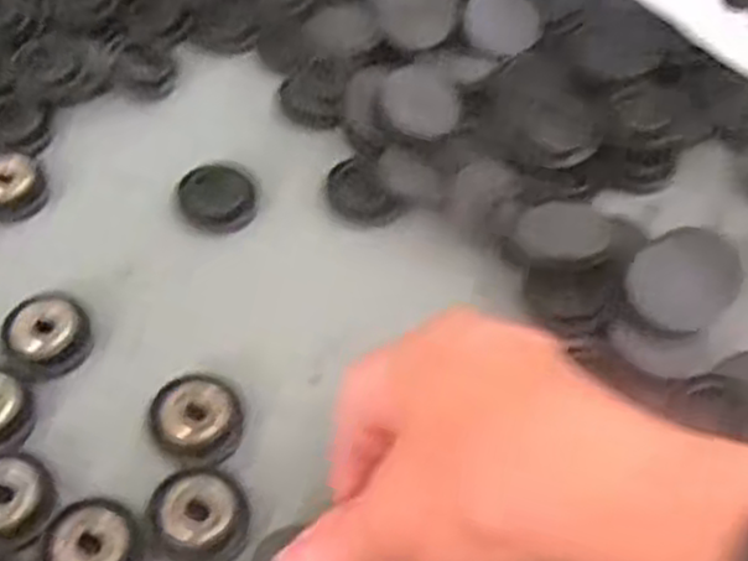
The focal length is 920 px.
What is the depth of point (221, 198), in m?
0.364
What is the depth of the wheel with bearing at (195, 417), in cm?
30.7
